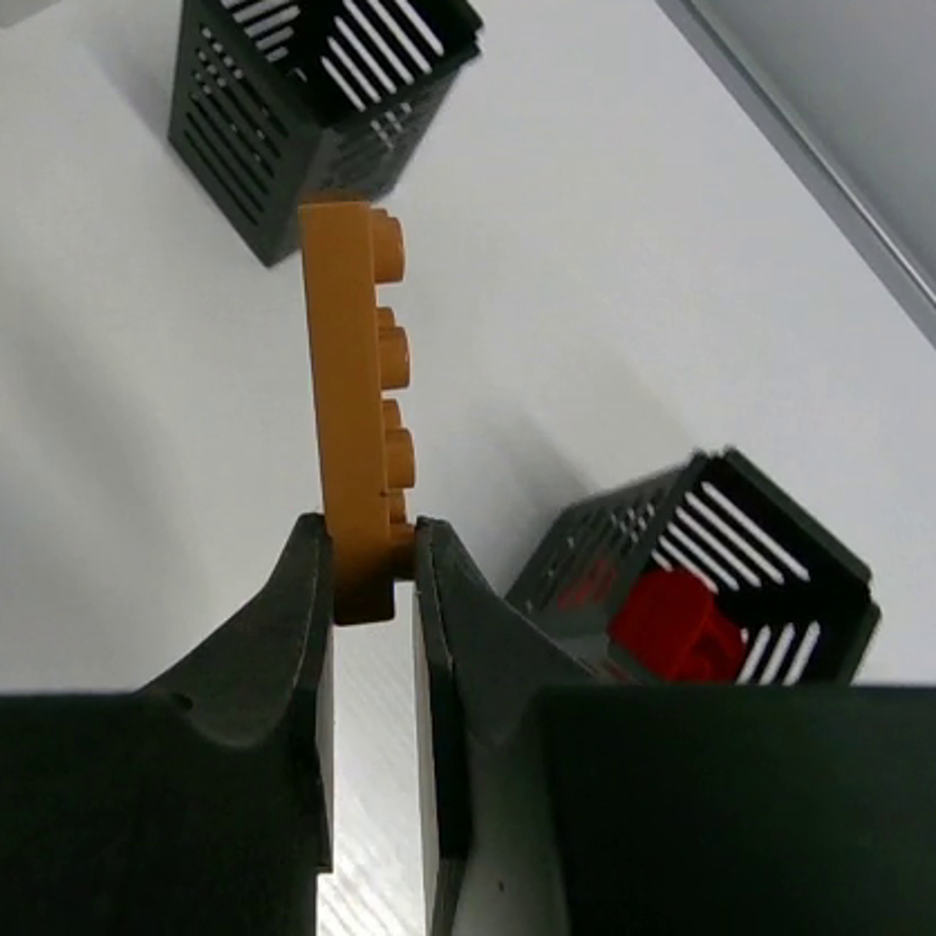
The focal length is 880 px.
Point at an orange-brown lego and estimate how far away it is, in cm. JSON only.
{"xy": [350, 240], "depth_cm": 12.1}
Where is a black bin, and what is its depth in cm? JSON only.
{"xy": [325, 34], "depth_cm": 37.6}
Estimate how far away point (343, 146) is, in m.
0.303
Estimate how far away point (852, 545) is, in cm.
43.2
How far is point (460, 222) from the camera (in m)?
0.415
